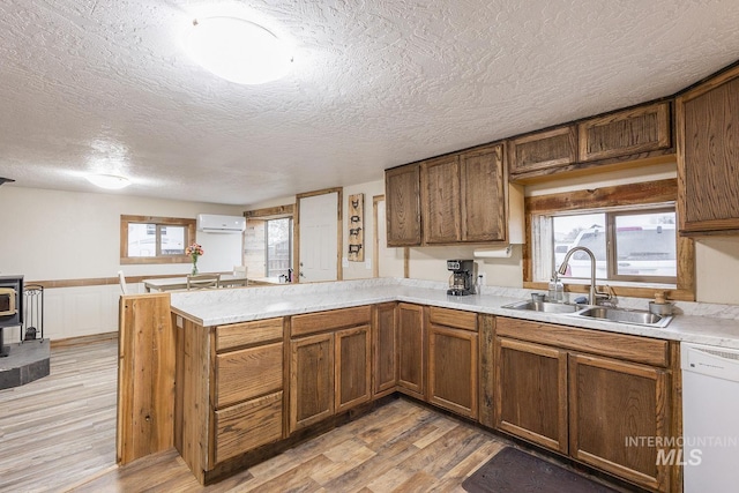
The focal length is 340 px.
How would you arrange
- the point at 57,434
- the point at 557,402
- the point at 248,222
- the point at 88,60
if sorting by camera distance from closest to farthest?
1. the point at 88,60
2. the point at 557,402
3. the point at 57,434
4. the point at 248,222

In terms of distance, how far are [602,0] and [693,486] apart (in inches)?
84.3

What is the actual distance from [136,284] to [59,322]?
1.00 m

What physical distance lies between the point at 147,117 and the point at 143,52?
833mm

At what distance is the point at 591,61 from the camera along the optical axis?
1568 mm

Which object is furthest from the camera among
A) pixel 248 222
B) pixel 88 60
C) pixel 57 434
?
pixel 248 222

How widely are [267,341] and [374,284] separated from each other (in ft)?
5.66

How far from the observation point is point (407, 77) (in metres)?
1.70

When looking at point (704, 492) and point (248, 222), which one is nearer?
point (704, 492)

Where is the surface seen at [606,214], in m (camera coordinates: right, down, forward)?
(1.74, -0.24, 2.48)

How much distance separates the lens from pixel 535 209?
2.74m

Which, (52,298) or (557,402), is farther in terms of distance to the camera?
(52,298)

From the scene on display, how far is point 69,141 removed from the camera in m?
2.58

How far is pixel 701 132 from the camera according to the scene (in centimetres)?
174

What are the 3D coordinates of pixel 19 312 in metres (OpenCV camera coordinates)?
(-3.80, 0.71, 3.68)

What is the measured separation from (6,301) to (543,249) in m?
5.38

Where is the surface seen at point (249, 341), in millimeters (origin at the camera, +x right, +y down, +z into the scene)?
(-714, 565, 2021)

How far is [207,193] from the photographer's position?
5.02m

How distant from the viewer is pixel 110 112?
207 cm

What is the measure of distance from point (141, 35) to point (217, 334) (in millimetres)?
1433

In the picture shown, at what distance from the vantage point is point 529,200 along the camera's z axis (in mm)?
2773

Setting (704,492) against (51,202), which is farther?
(51,202)

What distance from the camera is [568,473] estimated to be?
1974mm
